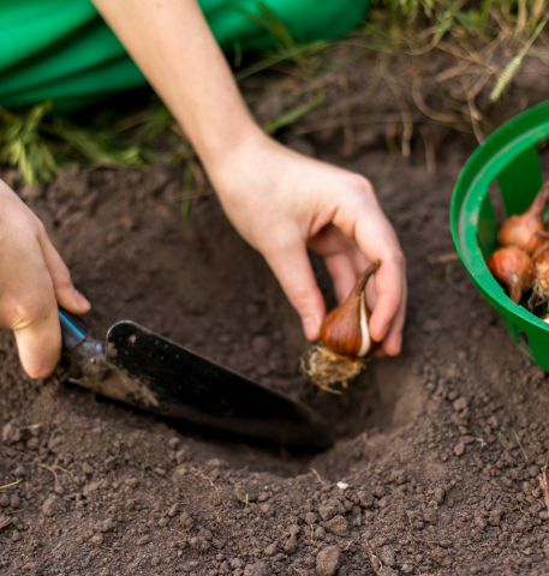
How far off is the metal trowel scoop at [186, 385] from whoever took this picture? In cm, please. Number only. 45.0
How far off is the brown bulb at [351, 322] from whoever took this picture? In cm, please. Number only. 45.0
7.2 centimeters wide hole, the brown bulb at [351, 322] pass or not yes
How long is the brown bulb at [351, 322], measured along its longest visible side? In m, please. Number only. 0.056
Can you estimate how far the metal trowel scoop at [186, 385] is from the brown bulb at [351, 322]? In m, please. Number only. 0.100
